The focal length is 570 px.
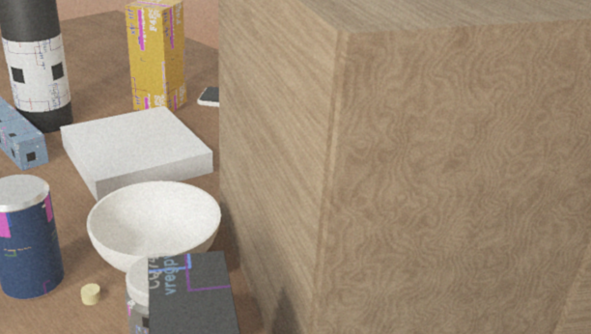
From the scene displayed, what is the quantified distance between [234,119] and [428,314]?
28.0 cm

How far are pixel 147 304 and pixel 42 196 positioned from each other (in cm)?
16.9

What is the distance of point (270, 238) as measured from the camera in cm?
52.4

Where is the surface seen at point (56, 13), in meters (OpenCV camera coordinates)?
(-0.371, -0.239, 0.868)

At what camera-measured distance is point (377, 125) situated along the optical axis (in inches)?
14.23

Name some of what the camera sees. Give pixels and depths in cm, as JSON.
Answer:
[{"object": "cap", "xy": [91, 293], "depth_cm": 59.9}, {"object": "can", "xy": [22, 236], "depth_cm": 55.8}, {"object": "box", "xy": [156, 52], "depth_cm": 94.9}, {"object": "bottle", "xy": [32, 36], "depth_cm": 84.4}]

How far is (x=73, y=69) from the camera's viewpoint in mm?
1170

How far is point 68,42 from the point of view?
4.306ft

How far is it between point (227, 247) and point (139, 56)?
43.1 centimetres

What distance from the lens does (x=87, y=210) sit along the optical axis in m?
0.747

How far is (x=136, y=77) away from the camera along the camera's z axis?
0.987 metres

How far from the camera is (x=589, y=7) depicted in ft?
1.320

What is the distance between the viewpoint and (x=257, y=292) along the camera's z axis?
0.603 metres

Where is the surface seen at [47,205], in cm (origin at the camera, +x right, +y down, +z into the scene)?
(-25.2, 3.9, 57.2)

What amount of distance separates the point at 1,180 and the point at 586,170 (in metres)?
0.540
